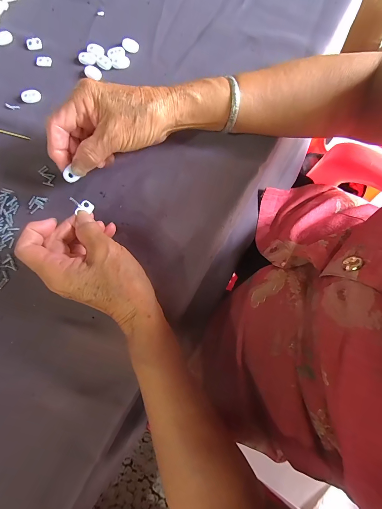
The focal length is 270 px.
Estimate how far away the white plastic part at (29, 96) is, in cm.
33.2
